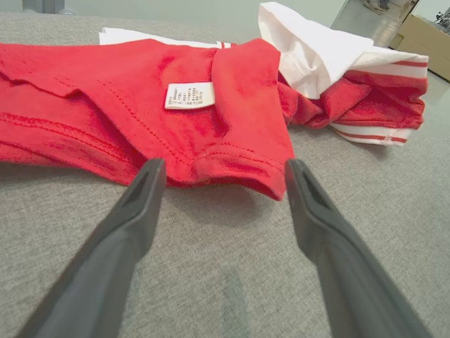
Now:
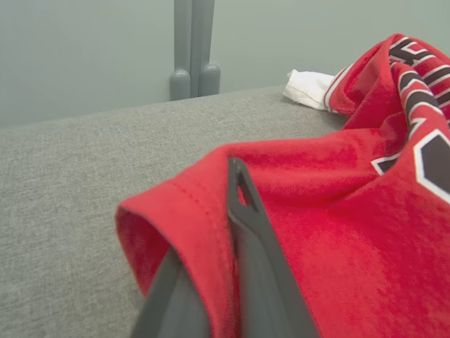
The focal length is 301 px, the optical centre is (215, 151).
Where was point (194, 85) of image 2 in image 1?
hidden
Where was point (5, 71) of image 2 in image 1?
out of view
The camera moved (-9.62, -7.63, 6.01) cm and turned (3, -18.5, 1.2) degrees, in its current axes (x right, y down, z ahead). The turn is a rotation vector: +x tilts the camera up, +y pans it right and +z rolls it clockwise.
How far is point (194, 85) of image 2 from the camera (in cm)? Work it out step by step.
In image 1: hidden, so can't triangulate
Depth ≈ 59.0 cm
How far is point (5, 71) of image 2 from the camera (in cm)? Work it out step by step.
In image 1: out of view, so can't triangulate
Depth ≈ 43.1 cm
